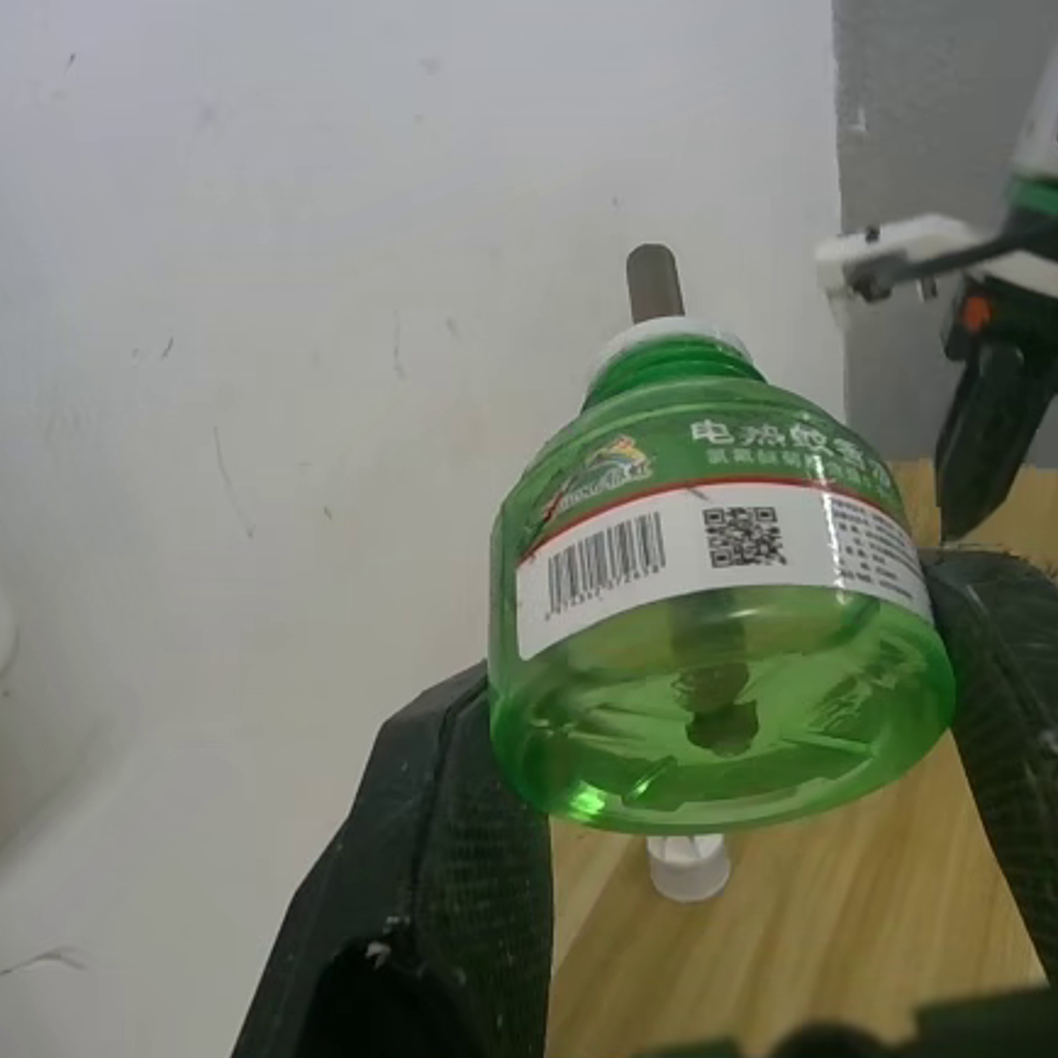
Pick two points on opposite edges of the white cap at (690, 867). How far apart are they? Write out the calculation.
Real size ≈ 2.8 cm
Opposite edges: (653, 869), (730, 866)
Size in the image = √((730 - 653)² + (869 - 866)²) = 77 px
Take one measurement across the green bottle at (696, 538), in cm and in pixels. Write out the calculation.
Real size ≈ 3.9 cm
Opposite edges: (494, 598), (892, 482)
Size in the image = √((892 - 494)² + (598 - 482)²) = 415 px
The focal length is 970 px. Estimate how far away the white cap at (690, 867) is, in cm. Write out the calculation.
Depth = focal length × real size / size in the image = 970 × 2.8 / 77 = 35.3 cm
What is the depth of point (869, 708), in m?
0.086
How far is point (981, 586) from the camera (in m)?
0.086
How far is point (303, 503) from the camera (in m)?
0.324
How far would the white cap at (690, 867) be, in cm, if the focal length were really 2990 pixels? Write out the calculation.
Depth = focal length × real size / size in the image = 2990 × 2.8 / 77 = 108.7 cm
